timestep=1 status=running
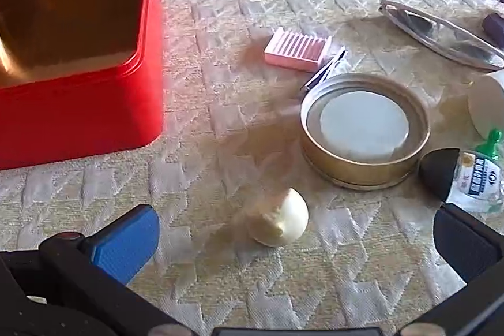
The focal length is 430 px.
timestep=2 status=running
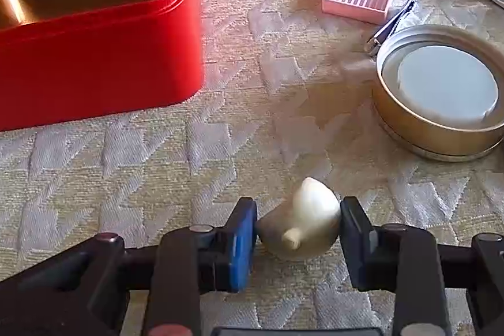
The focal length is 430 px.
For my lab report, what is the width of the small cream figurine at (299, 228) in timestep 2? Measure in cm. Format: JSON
{"result_cm": 2.7}
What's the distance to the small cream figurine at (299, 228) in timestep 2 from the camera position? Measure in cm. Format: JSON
{"result_cm": 13.0}
